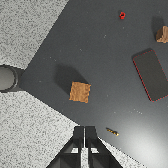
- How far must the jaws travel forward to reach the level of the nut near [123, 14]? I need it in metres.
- around 0.26 metres
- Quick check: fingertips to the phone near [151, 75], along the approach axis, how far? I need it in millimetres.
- around 250 millimetres
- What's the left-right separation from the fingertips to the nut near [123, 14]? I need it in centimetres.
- right 12 centimetres
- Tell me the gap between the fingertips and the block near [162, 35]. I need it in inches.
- around 15 inches
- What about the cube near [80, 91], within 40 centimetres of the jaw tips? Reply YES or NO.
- YES
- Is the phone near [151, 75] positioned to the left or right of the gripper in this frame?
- right
